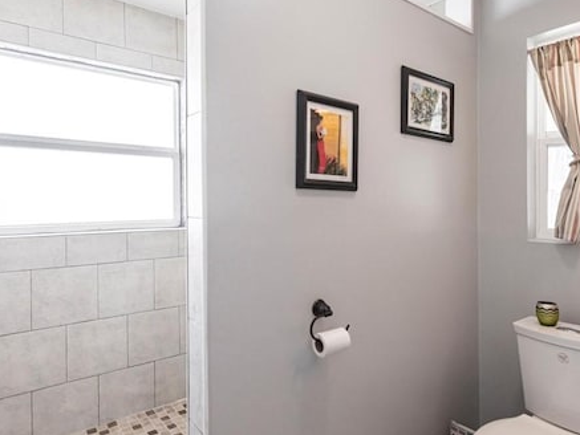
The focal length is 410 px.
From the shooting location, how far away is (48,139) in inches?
94.3

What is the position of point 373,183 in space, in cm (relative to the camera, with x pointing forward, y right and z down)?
(177, 36, -14)

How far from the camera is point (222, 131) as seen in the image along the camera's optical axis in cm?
132

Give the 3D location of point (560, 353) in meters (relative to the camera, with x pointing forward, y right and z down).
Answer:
(1.73, 1.17, 0.59)

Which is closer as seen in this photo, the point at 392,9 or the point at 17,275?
the point at 392,9

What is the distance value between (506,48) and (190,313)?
210 cm

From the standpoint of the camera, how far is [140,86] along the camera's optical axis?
9.17 ft

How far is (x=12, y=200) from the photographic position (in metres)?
2.30

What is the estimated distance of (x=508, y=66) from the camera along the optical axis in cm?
219

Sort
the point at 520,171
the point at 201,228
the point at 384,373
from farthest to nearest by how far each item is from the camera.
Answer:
the point at 520,171, the point at 384,373, the point at 201,228

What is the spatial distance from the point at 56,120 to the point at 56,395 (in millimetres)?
1616

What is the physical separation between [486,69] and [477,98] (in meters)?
0.16

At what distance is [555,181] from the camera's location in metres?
2.11

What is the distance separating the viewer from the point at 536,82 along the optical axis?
84.6 inches

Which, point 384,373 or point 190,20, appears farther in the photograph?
point 384,373

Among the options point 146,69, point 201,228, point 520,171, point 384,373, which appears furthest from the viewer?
point 146,69

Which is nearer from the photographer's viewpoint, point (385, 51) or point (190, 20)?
point (190, 20)

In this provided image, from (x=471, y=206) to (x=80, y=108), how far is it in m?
2.40

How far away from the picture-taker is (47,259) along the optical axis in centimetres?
233

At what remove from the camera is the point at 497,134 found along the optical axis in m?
2.24

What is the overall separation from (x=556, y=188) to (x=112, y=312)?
2.65m

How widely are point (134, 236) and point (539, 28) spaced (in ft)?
8.42

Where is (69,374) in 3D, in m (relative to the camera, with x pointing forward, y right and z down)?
(2.38, -1.30, 0.93)
